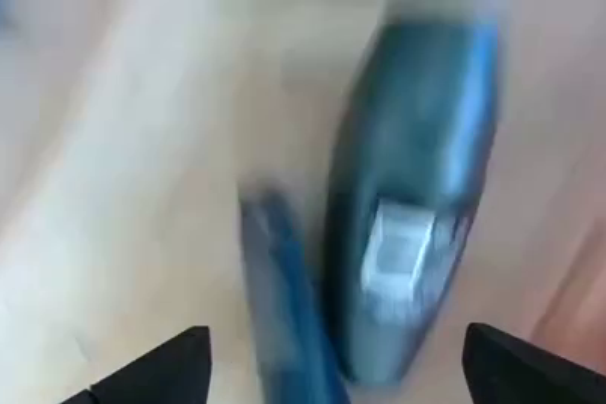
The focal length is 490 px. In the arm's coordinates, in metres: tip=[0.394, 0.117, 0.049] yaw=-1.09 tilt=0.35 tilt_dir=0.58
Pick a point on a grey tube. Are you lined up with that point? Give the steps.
Grey tube: pixel (412, 226)
Spot straight below the gripper: (341, 330)
Error right in the image ≈ 0.019 m
Error up in the image ≈ 0.030 m
Image right, in the arm's axes = (cos(yaw), sin(yaw)) = (cos(-1.09), sin(-1.09)) = (0.462, -0.887)
Image up, in the arm's axes = (-sin(yaw), cos(yaw)) = (0.887, 0.462)
Move = error right × image right + error up × image up = 0.019 × (0.462, -0.887) + 0.030 × (0.887, 0.462) = (0.035, -0.003) m
Target = tip + move = (0.394, 0.117) + (0.035, -0.003) = (0.429, 0.114) m
Length of the move = √(0.035² + (-0.003)²) = 0.035 m
Lined up (within 0.02 m)? 0.035 ≥ 0.02, so no
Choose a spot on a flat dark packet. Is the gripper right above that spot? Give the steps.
Flat dark packet: pixel (299, 377)
Spot straight below the gripper: (341, 330)
Error right in the image ≈ -0.012 m
Error up in the image ≈ -0.012 m
Image right, in the arm's axes = (cos(yaw), sin(yaw)) = (cos(-1.09), sin(-1.09)) = (0.462, -0.887)
Image up, in the arm's axes = (-sin(yaw), cos(yaw)) = (0.887, 0.462)
Move = error right × image right + error up × image up = -0.012 × (0.462, -0.887) + (-0.012) × (0.887, 0.462) = (-0.016, 0.005) m
Target = tip + move = (0.394, 0.117) + (-0.016, 0.005) = (0.378, 0.122) m
Length of the move = √((-0.016)² + 0.005²) = 0.017 m
Lined up (within 0.02 m)? 0.017 < 0.02, so yes
